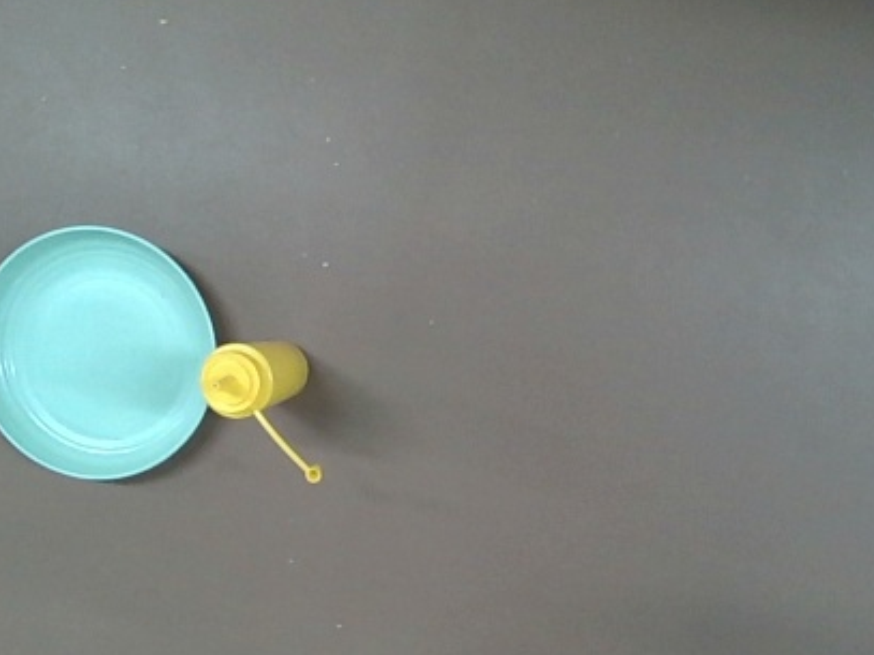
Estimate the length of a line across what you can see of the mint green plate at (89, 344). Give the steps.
Real size ≈ 19.7 cm
Edges: (74, 475), (108, 228)
Apparent size = √((108 − 74)² + (475 − 228)²) = 249 px
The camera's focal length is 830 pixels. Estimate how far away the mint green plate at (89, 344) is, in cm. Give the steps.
Distance from the camera = focal length × real size / apparent size = 830 × 19.7 / 249 = 65.7 cm
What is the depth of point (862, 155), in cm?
61.6
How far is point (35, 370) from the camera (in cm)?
67.2
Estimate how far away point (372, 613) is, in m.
0.685
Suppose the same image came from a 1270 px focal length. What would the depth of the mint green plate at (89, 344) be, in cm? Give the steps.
Distance from the camera = focal length × real size / apparent size = 1270 × 19.7 / 249 = 100.5 cm
